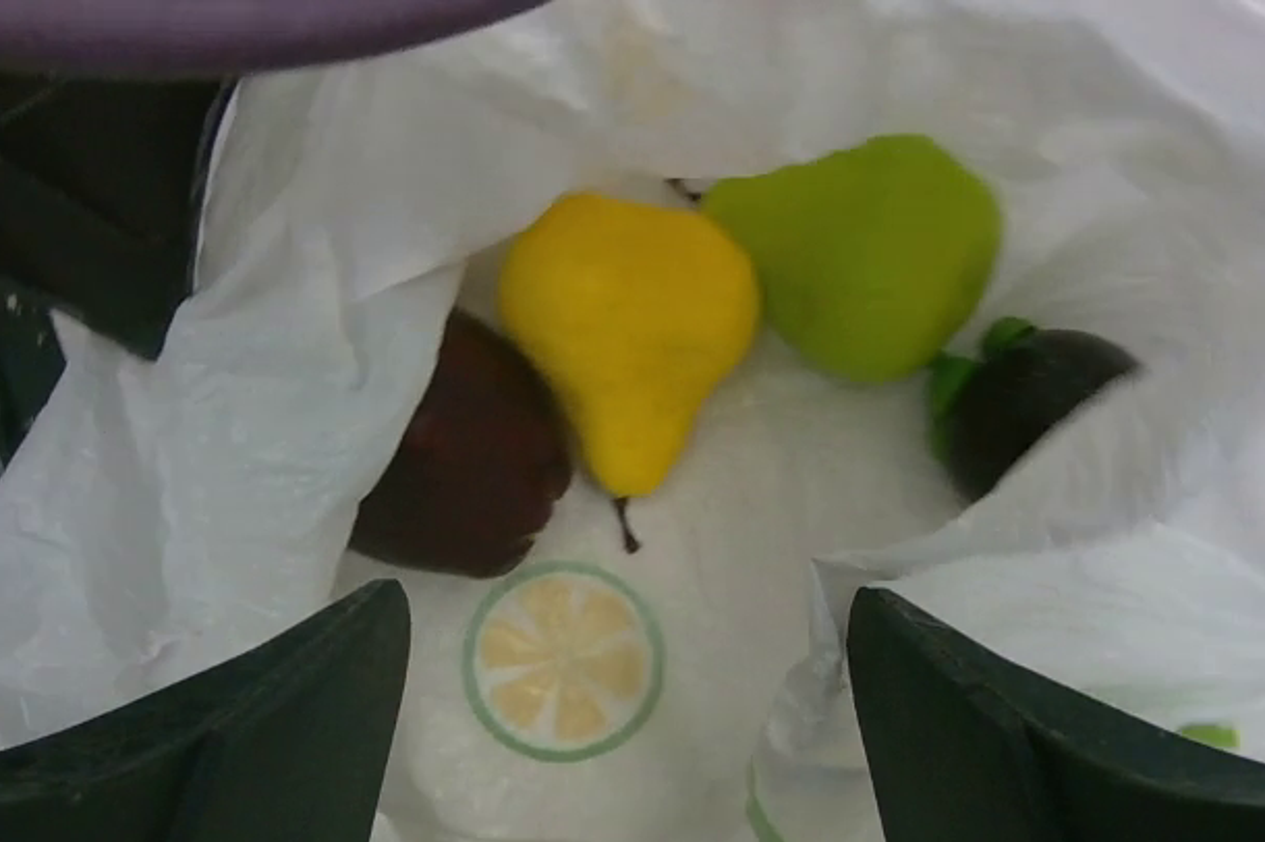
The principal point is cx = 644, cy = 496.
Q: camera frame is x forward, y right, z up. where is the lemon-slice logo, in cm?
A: 29.7, -2.6, -5.4
